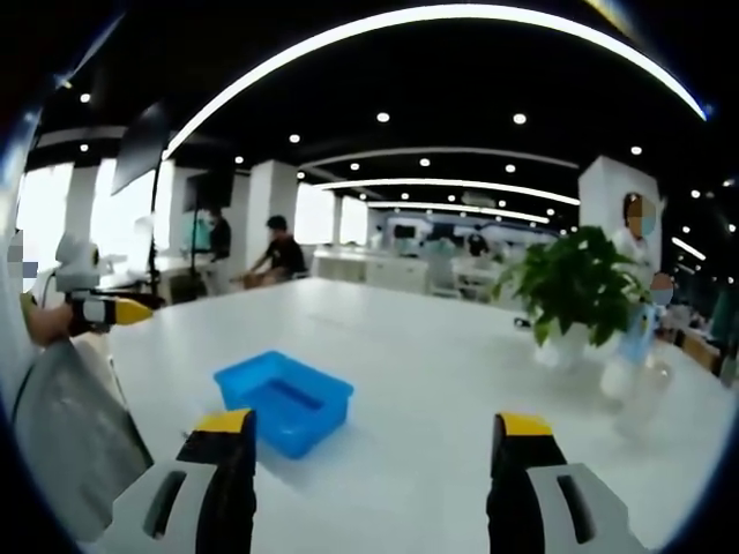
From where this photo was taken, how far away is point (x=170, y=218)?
roughly 2.86 m
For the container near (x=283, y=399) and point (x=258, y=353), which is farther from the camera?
point (x=258, y=353)
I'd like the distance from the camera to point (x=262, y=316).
roughly 0.68 m
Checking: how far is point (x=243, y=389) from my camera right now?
roughly 0.32 m
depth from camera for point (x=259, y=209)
roughly 3.51 m
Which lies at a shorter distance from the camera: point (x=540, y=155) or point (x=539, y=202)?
point (x=540, y=155)
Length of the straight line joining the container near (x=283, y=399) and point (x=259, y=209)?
roughly 3.94 m
